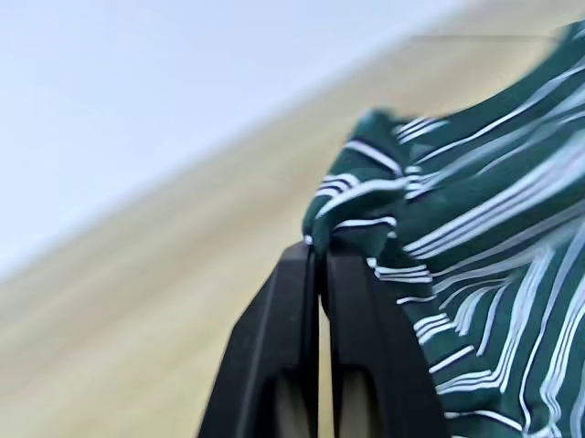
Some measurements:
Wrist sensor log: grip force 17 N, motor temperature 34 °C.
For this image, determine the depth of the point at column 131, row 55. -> 466 millimeters
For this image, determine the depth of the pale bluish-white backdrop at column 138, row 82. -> 485 millimeters
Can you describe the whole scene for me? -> Two dark gripper fingers reach up from the bottom of the view and hold a bunched fold of dark green cloth with white stripes. The rest of the cloth spreads off to the right. Behind it are a blurry, tan, wood-like surface and a pale bluish-white area at the upper left.
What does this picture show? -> A dark two-fingered gripper is pinching a piece of striped fabric above a light-coloured surface.
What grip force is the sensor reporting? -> The reported grip force is 17 N.
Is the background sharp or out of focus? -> Out of focus
